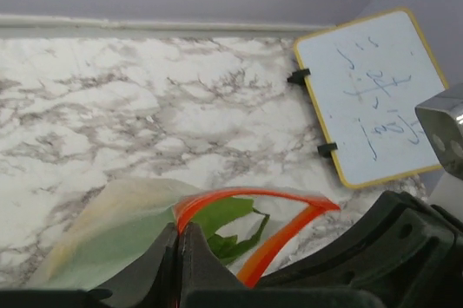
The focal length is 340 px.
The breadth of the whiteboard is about 8.4 inches.
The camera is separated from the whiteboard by 23.2 inches.
